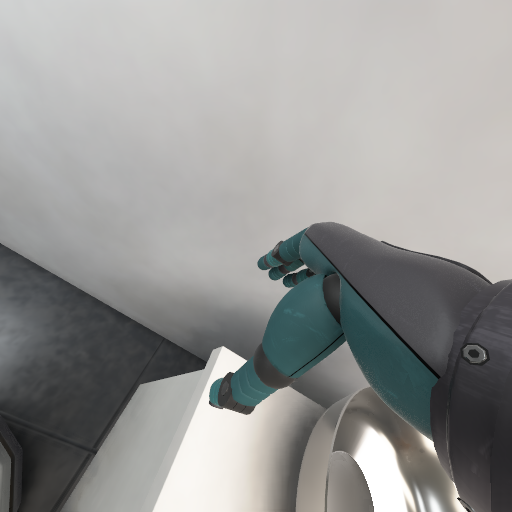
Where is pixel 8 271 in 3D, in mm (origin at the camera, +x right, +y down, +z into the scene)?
(-965, 60, 802)

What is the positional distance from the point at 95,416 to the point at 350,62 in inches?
46.29

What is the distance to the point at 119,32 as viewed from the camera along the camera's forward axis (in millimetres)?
254

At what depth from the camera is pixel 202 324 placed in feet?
2.504

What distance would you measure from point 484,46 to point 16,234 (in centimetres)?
118.6

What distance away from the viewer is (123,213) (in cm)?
47.8

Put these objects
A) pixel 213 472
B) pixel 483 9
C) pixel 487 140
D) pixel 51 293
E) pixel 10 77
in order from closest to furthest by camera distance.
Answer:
pixel 483 9
pixel 487 140
pixel 213 472
pixel 10 77
pixel 51 293

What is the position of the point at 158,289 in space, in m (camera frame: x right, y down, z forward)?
(-0.323, 0.111, 0.681)

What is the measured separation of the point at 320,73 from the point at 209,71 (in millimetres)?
133

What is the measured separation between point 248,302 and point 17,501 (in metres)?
0.803

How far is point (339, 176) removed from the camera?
0.288 m

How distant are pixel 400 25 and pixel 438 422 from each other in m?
0.300

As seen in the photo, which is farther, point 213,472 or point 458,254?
point 458,254

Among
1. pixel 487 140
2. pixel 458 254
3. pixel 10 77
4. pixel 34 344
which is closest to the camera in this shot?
pixel 487 140

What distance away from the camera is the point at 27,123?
38.8 cm

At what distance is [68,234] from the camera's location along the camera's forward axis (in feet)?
2.028

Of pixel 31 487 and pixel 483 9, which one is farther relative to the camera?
pixel 31 487

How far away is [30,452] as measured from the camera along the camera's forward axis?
0.641 metres

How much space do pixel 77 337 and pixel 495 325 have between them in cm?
113.9

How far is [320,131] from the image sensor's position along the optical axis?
259mm

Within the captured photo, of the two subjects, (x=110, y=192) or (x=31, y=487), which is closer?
(x=110, y=192)

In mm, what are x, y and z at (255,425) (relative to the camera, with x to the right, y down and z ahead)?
(-1, 262, 318)

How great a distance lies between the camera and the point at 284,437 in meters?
0.335
